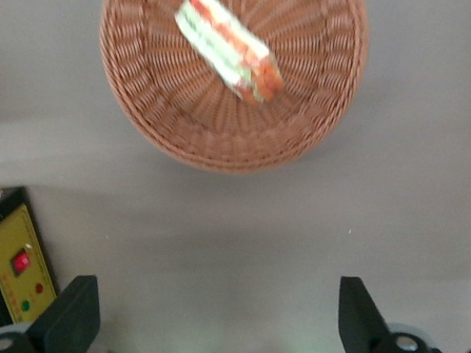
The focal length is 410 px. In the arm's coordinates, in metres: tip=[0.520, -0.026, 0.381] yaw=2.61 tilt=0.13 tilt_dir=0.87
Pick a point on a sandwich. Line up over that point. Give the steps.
Sandwich: at (229, 44)
Where the gripper would land: (247, 110)
Offset right in the picture ≈ -0.013 m
Offset up in the picture ≈ 0.084 m
Picture right, in the arm's axes = (cos(yaw), sin(yaw)) = (cos(2.61), sin(2.61)) = (-0.862, 0.507)
Picture up, in the arm's axes = (-sin(yaw), cos(yaw)) = (-0.507, -0.862)
Move = offset right × picture right + offset up × picture up = -0.013 × (-0.862, 0.507) + 0.084 × (-0.507, -0.862) = (-0.031, -0.079) m
Target = tip + move = (0.520, -0.026) + (-0.031, -0.079) = (0.489, -0.105) m
Distance to move = √((-0.031)² + (-0.079)²) = 0.085 m
Already lined up (within 0.02 m)? 0.085 ≥ 0.02, so no
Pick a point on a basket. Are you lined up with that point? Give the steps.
Basket: at (140, 62)
Where the gripper would land: (247, 110)
Offset right in the picture ≈ -0.126 m
Offset up in the picture ≈ 0.060 m
Picture right, in the arm's axes = (cos(yaw), sin(yaw)) = (cos(2.61), sin(2.61)) = (-0.862, 0.507)
Picture up, in the arm's axes = (-sin(yaw), cos(yaw)) = (-0.507, -0.862)
Move = offset right × picture right + offset up × picture up = -0.126 × (-0.862, 0.507) + 0.060 × (-0.507, -0.862) = (0.078, -0.116) m
Target = tip + move = (0.520, -0.026) + (0.078, -0.116) = (0.598, -0.142) m
Distance to move = √(0.078² + (-0.116)²) = 0.140 m
Lined up (within 0.02 m)? 0.140 ≥ 0.02, so no
